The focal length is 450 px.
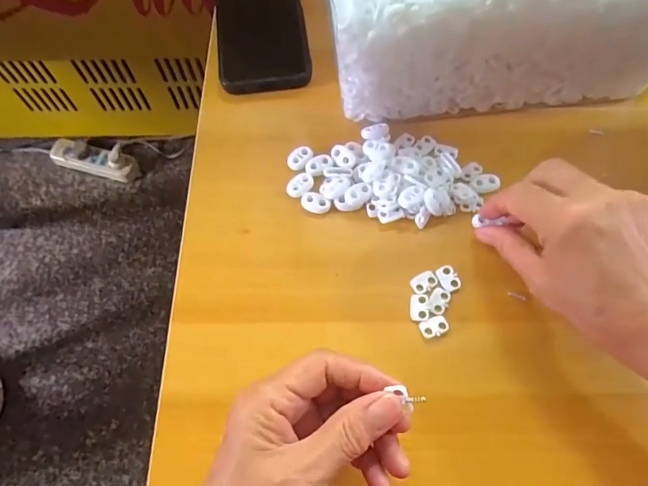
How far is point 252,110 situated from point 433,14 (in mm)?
165

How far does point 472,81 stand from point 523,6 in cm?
6.7

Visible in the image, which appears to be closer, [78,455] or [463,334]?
[463,334]

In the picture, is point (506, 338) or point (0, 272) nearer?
point (506, 338)

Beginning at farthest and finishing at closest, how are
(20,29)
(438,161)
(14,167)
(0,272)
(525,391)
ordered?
(14,167), (0,272), (20,29), (438,161), (525,391)

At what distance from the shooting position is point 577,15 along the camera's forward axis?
285 mm

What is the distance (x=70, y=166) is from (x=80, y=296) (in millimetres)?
294

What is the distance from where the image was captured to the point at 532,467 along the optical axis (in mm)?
269

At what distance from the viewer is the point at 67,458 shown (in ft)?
2.507

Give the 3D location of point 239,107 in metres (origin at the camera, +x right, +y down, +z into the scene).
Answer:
(-0.070, -0.113, 0.374)

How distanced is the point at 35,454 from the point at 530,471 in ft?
2.687

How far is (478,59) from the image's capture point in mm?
316

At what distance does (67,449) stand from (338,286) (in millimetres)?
711

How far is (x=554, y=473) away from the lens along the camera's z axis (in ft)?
0.880

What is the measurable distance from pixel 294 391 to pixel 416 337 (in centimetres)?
10.9

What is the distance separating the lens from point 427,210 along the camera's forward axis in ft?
1.088

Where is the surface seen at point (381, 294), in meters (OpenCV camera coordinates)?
(0.040, 0.036, 0.316)

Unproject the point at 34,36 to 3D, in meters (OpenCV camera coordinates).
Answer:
(-0.486, -0.346, 0.754)

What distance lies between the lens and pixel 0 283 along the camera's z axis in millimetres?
883

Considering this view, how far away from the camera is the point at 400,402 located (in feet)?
0.755

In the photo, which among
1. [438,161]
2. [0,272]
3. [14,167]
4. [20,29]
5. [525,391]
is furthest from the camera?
[14,167]

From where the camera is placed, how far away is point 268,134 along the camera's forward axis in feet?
1.200

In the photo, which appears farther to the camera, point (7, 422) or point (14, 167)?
point (14, 167)
